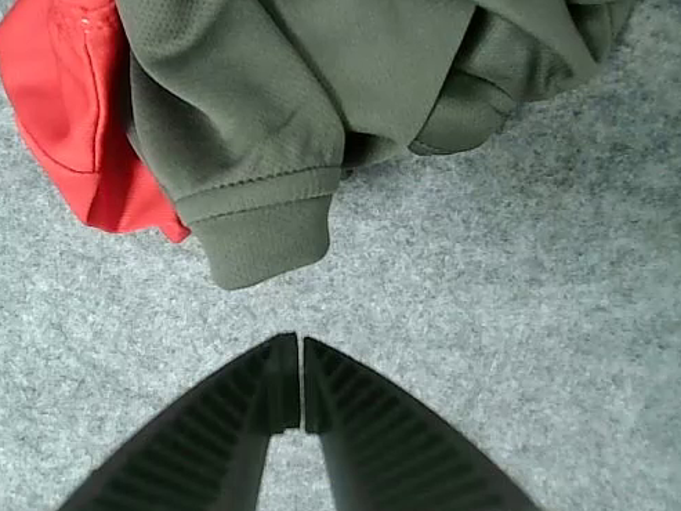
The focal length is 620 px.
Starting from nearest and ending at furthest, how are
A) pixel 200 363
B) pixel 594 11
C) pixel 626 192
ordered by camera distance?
pixel 594 11 < pixel 626 192 < pixel 200 363

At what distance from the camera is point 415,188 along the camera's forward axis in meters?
0.222

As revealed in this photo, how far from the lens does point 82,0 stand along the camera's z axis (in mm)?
161

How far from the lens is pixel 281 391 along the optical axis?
4.86 inches

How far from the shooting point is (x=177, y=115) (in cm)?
16.4

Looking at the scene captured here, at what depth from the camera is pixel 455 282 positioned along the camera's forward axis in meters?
0.225

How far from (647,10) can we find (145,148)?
16.3 cm

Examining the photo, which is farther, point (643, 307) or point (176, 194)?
point (643, 307)

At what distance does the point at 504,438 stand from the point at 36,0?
0.713ft

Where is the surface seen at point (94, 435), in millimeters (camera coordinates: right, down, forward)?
(-100, 73, 255)

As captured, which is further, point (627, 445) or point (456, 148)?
point (627, 445)

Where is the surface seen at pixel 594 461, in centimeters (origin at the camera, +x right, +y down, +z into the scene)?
(9.2, 7.4, 22.8)

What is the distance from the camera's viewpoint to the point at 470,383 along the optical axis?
0.231m

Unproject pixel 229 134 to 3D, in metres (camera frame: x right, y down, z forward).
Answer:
(-0.027, -0.030, 0.152)

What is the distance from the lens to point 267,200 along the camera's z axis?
0.151 m

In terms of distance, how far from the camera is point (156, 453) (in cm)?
9.8

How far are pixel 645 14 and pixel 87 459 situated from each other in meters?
0.265

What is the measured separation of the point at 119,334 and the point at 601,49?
0.198m

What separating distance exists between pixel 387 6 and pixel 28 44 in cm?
11.9

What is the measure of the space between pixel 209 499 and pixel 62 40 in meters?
0.138

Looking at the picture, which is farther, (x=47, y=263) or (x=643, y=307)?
(x=47, y=263)

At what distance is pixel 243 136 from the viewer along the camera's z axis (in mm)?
150

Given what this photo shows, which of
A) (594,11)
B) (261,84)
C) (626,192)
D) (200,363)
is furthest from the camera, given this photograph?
(200,363)
